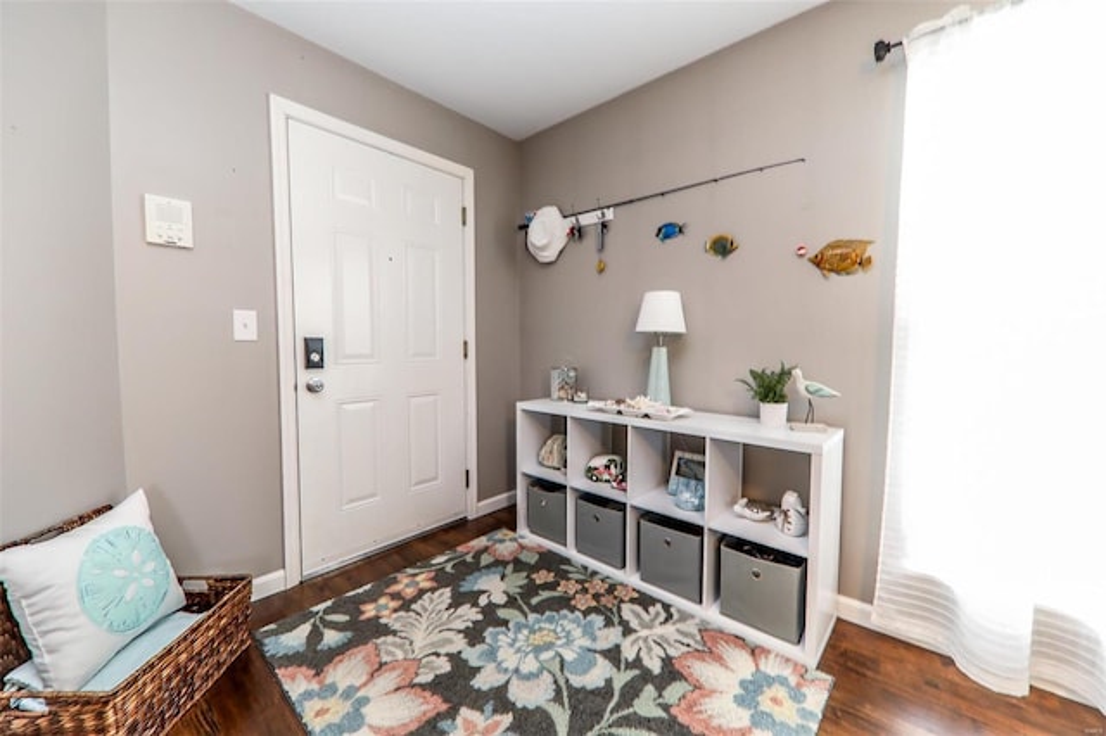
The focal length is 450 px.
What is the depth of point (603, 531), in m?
2.025
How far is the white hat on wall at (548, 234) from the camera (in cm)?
258.6
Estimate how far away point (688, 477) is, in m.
1.918
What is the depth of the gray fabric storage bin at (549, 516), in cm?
226.0
